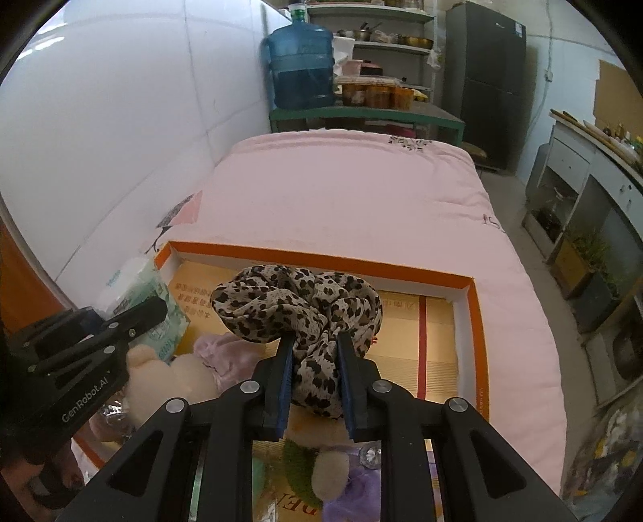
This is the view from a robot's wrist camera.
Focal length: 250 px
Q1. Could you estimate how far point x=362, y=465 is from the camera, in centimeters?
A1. 8.5 cm.

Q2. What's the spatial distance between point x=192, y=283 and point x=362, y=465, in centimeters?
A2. 21.9 cm.

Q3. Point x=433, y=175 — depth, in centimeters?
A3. 36.5 cm.

